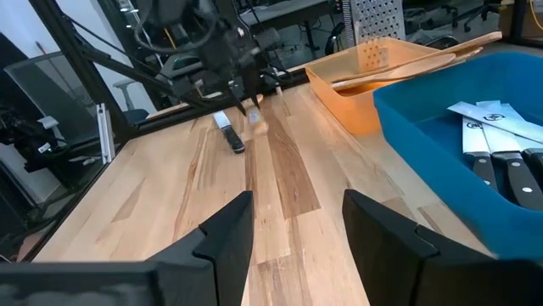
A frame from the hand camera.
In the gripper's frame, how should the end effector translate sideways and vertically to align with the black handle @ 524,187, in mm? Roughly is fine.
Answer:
Right 203 millimeters, down 55 millimeters.
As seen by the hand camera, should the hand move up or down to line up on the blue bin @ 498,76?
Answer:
Up.
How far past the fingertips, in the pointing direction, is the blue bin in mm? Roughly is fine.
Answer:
About 284 millimeters.
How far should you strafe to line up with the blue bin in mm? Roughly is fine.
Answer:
Right 286 millimeters.
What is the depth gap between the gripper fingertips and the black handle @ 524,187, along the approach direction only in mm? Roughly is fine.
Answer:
About 114 millimeters.
